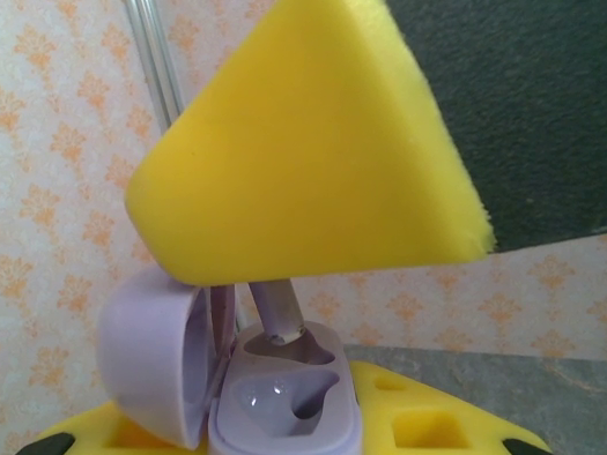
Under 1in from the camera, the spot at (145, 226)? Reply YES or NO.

NO.

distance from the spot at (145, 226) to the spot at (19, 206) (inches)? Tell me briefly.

22.0in or so.

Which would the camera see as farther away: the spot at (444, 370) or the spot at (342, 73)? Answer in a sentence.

The spot at (444, 370), it's more distant.

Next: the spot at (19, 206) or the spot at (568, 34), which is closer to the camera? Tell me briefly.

Going with the spot at (568, 34).

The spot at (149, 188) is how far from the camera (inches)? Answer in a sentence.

I'd say 2.1in.

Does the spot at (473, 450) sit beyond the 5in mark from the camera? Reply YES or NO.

NO.

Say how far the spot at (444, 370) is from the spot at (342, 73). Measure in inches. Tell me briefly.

approx 26.6in

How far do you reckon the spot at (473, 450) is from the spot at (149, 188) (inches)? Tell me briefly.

Around 2.3in, point to point.

